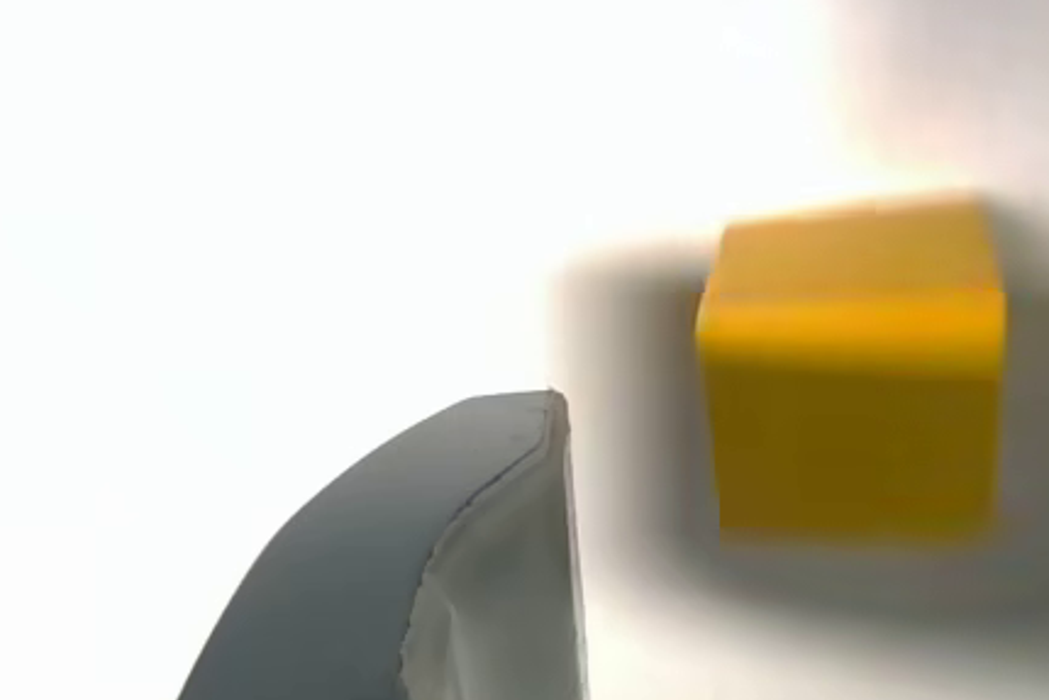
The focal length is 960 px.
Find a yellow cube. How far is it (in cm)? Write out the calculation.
Pixel: (852, 323)
Endpoints: (703, 370), (1001, 370)
Apparent size = 1001 − 703 = 298 px
True size ≈ 3.9 cm
Depth = focal length × true size / apparent size = 960 × 3.9 / 298 = 12.6 cm
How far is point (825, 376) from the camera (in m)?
0.130
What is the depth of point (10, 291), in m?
0.217
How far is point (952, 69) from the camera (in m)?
0.143
